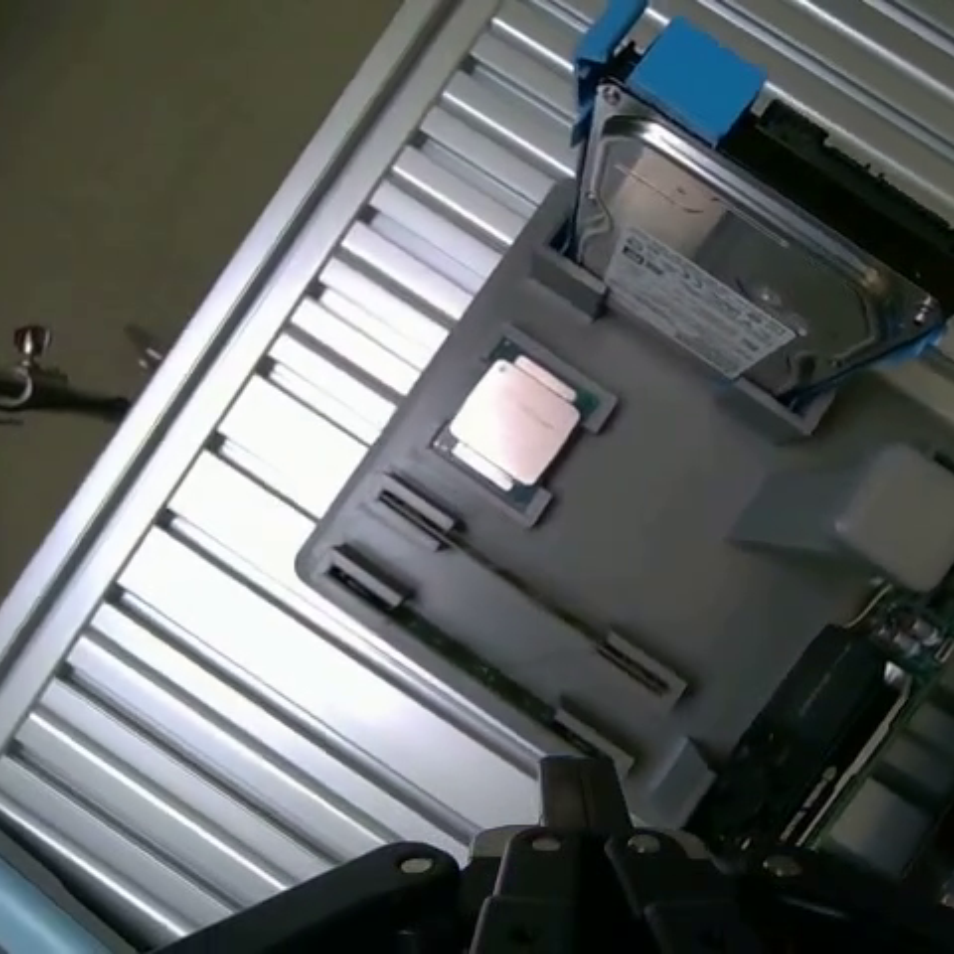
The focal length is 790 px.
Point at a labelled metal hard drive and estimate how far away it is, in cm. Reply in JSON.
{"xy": [700, 243], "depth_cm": 22.0}
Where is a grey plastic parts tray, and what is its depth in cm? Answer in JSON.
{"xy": [585, 597], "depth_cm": 32.8}
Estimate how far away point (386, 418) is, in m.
0.339
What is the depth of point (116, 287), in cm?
126.0
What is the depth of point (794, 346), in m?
0.242
